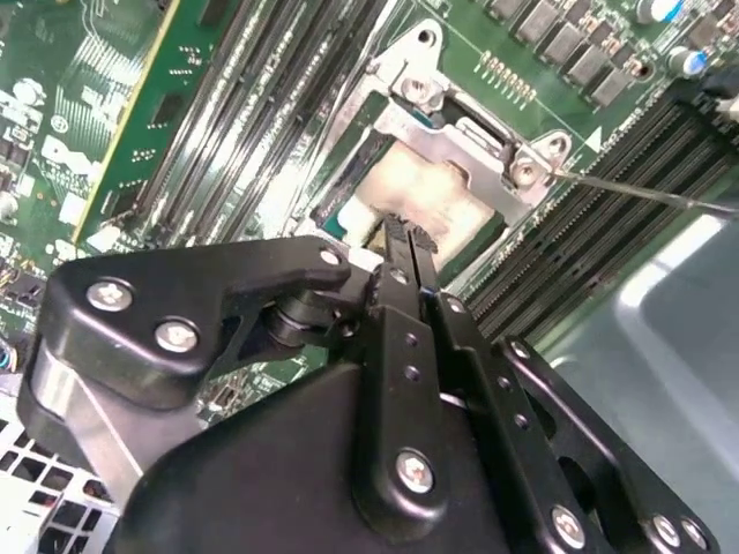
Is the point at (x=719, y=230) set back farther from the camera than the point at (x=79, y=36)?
yes
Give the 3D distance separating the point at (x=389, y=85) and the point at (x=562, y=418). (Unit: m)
0.104 m
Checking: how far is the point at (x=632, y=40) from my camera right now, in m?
0.136 m
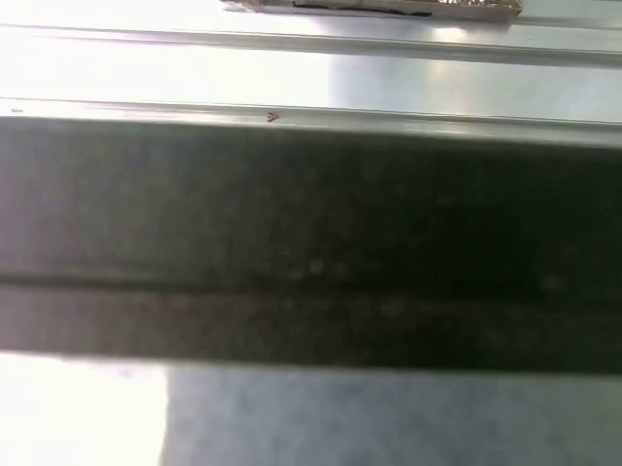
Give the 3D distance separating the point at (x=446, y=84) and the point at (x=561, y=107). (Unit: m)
0.064 m
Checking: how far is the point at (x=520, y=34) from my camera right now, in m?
0.209 m
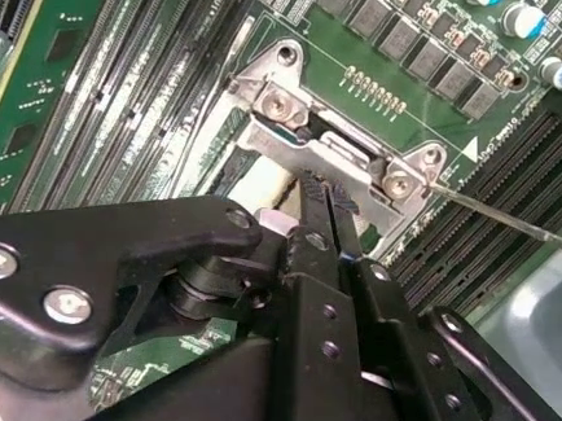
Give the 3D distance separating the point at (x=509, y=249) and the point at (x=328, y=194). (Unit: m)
0.073 m
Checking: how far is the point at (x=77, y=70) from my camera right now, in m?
0.148 m
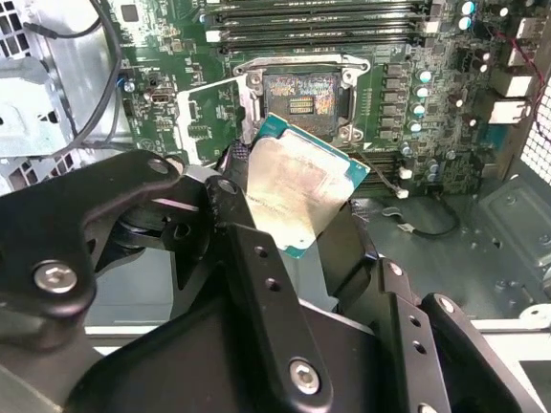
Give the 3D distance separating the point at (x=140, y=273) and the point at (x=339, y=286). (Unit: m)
0.199 m
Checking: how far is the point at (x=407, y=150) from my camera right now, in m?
0.319 m
